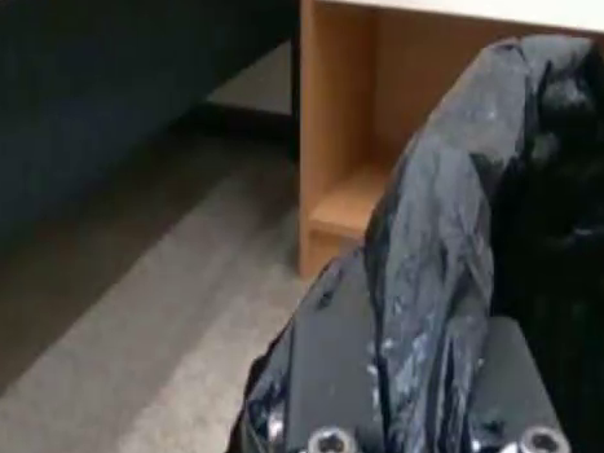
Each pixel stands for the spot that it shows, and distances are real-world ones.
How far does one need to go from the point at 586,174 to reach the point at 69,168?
0.479 m

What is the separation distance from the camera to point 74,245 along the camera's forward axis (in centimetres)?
92.8

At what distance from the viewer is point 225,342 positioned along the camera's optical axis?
2.482ft

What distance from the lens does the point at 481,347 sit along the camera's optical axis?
10.5 cm

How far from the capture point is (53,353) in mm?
734

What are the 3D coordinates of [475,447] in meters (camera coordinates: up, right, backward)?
(-0.024, 0.025, -0.089)

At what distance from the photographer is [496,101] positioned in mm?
140

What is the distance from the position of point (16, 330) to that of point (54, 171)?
28.9 cm

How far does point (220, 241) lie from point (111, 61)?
0.371 meters

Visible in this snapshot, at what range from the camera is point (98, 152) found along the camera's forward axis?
59.7 cm

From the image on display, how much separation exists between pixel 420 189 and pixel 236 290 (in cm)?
72.9

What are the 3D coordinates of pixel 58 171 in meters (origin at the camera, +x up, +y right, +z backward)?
(0.034, -0.205, -0.549)

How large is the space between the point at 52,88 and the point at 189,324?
315 millimetres

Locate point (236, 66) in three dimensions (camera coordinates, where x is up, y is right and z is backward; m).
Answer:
(0.155, -0.085, -0.849)

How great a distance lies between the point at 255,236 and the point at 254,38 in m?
0.214

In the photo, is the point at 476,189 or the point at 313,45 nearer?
the point at 476,189

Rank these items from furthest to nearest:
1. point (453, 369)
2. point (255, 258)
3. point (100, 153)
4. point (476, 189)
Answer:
point (255, 258)
point (100, 153)
point (476, 189)
point (453, 369)

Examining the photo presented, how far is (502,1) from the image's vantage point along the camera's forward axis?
2.241ft

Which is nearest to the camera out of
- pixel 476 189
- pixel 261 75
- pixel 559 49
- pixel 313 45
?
pixel 476 189

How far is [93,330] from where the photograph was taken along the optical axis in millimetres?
766

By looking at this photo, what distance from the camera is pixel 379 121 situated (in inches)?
43.81

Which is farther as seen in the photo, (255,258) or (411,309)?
(255,258)

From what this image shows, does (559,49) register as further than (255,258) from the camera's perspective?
No
